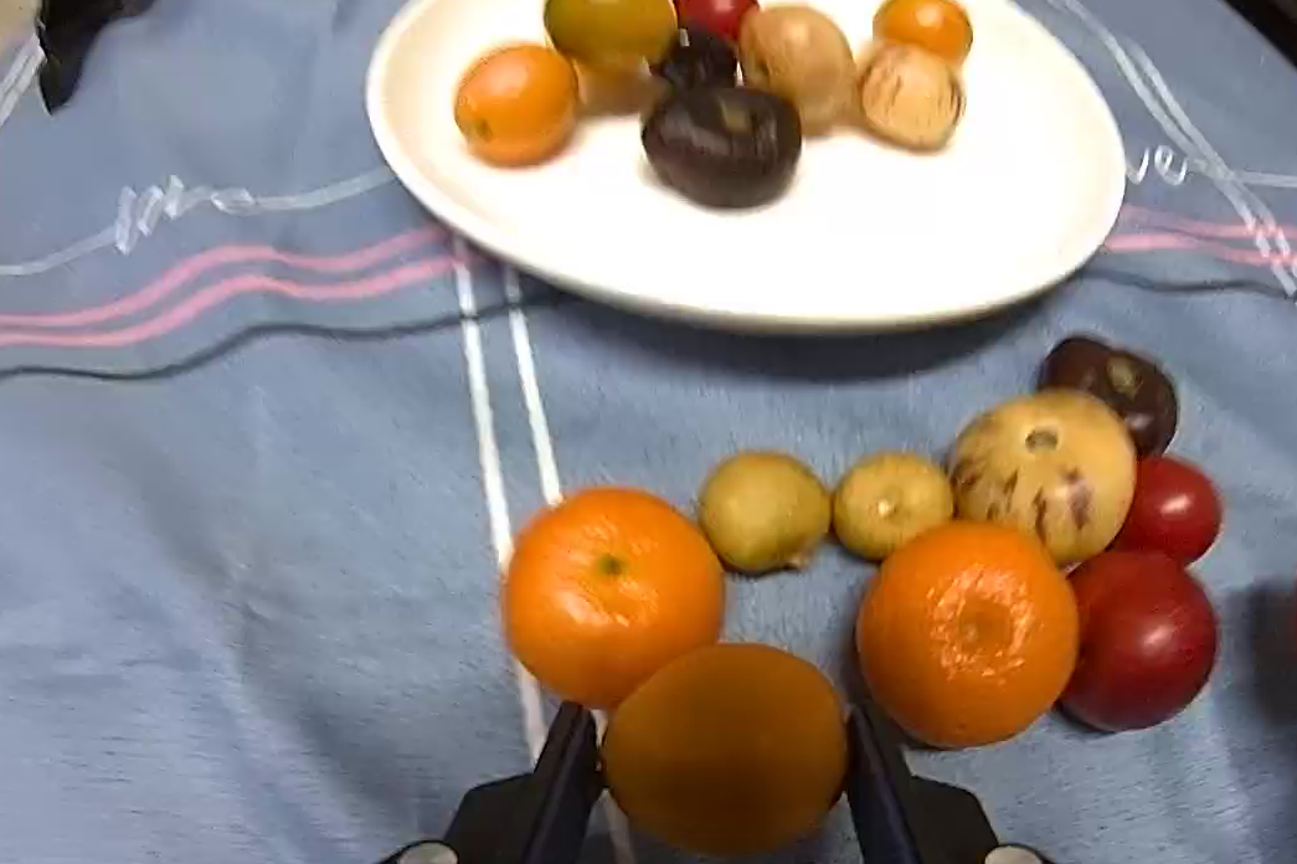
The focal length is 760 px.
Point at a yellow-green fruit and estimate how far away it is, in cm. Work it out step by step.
Location: (762, 508)
Opposite edges: (763, 451), (763, 572)
Apparent size = 572 - 451 = 121 px
Real size ≈ 2.6 cm
Distance = focal length × real size / apparent size = 760 × 2.6 / 121 = 16.3 cm
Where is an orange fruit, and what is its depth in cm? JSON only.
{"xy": [968, 620], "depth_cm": 13.5}
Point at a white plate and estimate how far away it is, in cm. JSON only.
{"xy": [879, 238], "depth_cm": 21.3}
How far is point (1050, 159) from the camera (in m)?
0.227
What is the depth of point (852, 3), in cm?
26.7
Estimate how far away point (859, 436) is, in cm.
19.0
